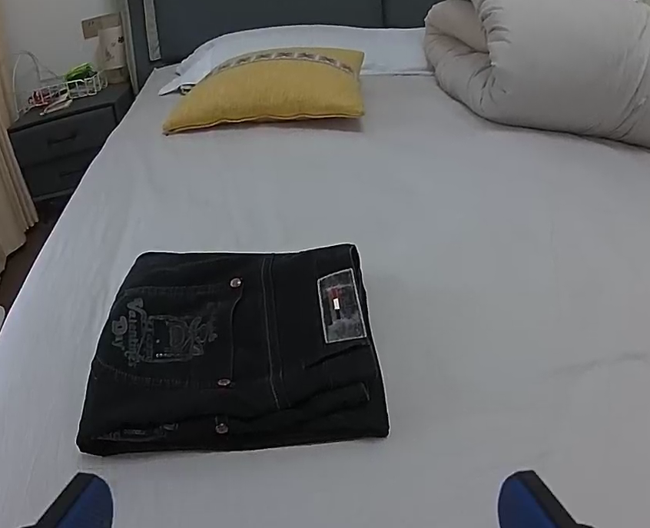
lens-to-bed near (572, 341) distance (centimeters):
41.7
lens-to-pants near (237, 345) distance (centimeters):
38.6
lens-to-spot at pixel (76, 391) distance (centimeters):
37.2
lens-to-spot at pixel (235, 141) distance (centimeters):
84.7
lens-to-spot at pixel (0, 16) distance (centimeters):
142.0
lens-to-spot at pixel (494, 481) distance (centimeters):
29.8
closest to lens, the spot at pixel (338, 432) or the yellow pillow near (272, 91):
spot at pixel (338, 432)
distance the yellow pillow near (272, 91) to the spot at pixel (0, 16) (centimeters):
150.3
